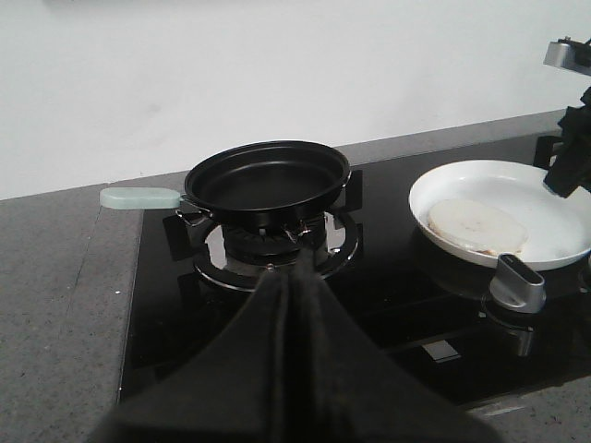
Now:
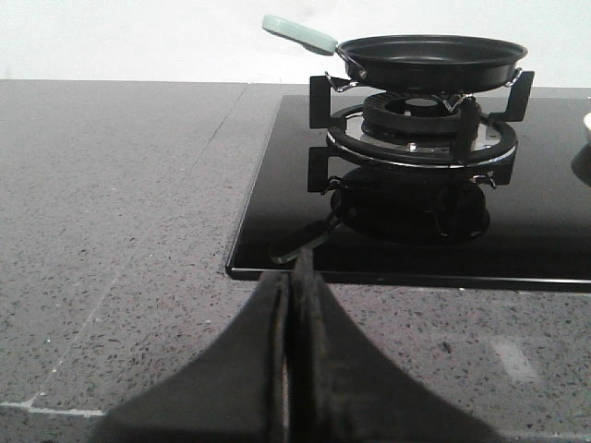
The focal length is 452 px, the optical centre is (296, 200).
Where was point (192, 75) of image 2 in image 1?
[44, 186]
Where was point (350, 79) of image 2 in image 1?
[202, 214]
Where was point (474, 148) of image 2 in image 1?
[325, 251]
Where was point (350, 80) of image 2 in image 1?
[202, 214]
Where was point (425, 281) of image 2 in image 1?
out of view
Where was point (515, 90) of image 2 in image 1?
[350, 186]
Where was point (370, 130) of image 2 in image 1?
[232, 251]
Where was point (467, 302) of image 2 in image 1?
out of view
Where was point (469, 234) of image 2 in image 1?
hidden
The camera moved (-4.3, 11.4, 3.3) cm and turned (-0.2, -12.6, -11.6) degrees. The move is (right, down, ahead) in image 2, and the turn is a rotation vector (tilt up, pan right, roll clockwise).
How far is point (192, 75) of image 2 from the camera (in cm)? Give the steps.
In image 1: (44, 186)
Lens distortion: small
Without the rotation = (44, 186) rotated by (0.2, 12.6, 11.6) degrees = (168, 149)
Disparity in y = 149 - 75 = 74 px
Pixels from centre = 149 - 200 = -51 px
Depth = (focal length * move down - pixels from centre * move ahead) / disparity = (452 * 11.4 - (-51) * 3.3) / 74 = (5152.8 - (-168.3)) / 74 = 5321.1 / 74 = 71.9 cm
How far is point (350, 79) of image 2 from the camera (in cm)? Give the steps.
In image 1: (202, 214)
Lens distortion: small
Without the rotation = (202, 214) rotated by (0.2, 12.6, 11.6) degrees = (301, 203)
Disparity in y = 203 - 79 = 124 px
Pixels from centre = 203 - 200 = 3 px
Depth = (focal length * move down - pixels from centre * move ahead) / disparity = (452 * 11.4 - 3 * 3.3) / 124 = (5152.8 - 9.9) / 124 = 5142.9 / 124 = 41.5 cm
